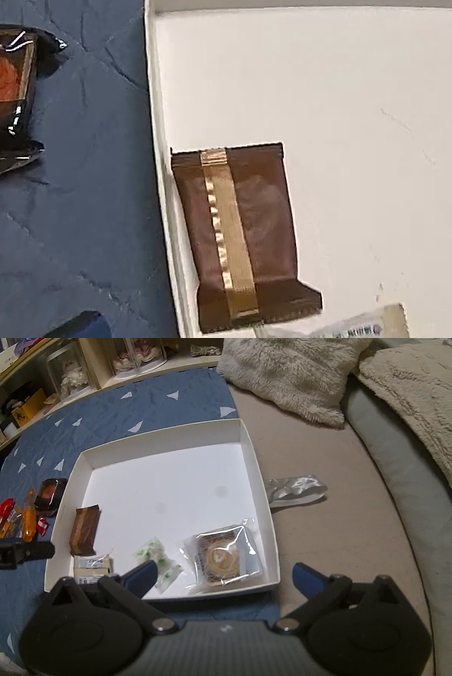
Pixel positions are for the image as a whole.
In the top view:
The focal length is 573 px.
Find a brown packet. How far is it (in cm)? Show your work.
Pixel: (244, 235)
Edge pixels: (188, 245), (294, 227)
Apparent span = √((294 - 188)² + (245 - 227)²) = 108 px
True span ≈ 4.9 cm
Depth = focal length × true span / apparent span = 573 × 4.9 / 108 = 26.0 cm
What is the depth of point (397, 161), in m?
0.310
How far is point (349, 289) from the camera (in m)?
0.271
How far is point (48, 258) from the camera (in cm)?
25.1
